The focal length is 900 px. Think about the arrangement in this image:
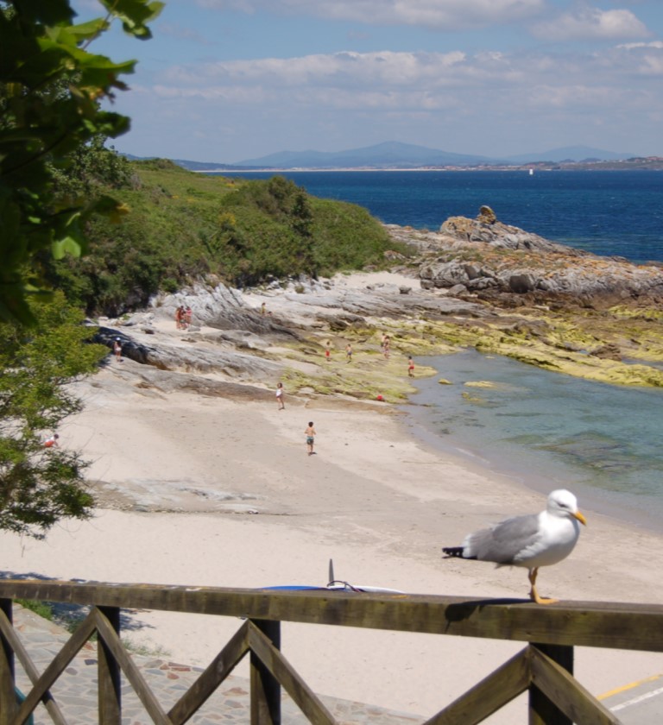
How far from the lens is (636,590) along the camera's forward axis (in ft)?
52.1

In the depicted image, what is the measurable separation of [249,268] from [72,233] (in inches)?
1762

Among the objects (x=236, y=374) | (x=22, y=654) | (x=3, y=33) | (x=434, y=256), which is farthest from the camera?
(x=434, y=256)

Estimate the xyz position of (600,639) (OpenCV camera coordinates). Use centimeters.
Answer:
(71, 73, 235)

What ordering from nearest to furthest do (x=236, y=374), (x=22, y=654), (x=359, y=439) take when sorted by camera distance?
(x=22, y=654) → (x=359, y=439) → (x=236, y=374)

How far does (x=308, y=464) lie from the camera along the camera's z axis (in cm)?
2338

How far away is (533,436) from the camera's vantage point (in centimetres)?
2766

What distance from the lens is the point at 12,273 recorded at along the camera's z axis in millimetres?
2502

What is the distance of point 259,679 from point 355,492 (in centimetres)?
1838

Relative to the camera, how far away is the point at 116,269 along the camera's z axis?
3525cm

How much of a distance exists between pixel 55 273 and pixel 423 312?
86.2ft

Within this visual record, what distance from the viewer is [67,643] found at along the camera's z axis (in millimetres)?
3713

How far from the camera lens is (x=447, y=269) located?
54.3 m

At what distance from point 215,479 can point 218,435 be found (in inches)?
156

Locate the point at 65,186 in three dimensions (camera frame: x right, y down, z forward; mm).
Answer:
(-7116, -4694, 23953)

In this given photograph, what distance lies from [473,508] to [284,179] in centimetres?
4404

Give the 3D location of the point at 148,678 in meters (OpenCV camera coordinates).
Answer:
(-1.48, 2.55, 7.21)

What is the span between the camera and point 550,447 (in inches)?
1043

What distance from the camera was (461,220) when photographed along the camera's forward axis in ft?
249

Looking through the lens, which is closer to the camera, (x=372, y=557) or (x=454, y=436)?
(x=372, y=557)

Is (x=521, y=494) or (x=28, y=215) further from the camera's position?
(x=521, y=494)

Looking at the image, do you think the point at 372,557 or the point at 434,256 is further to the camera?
the point at 434,256

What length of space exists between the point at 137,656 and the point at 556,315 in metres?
41.3
